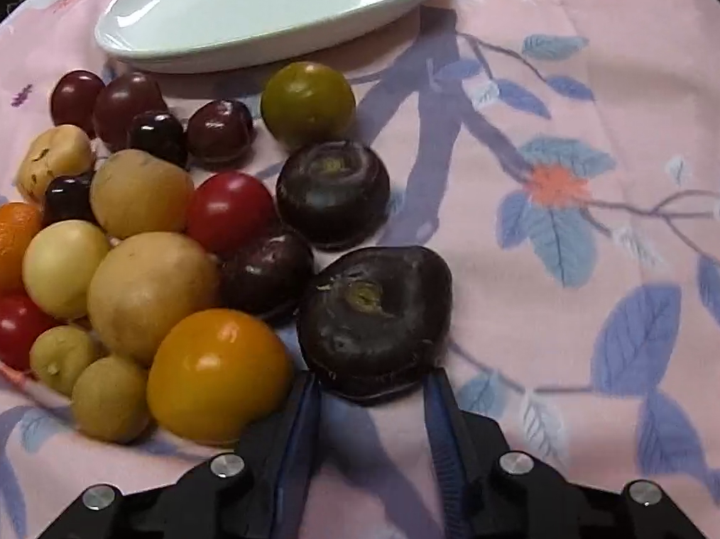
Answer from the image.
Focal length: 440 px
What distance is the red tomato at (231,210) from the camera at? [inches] 5.5 inches.
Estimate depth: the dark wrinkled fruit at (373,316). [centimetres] 11.6 centimetres.
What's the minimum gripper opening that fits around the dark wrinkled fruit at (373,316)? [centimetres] 4.2 centimetres.
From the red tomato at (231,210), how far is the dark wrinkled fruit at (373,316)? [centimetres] 6.1 centimetres.
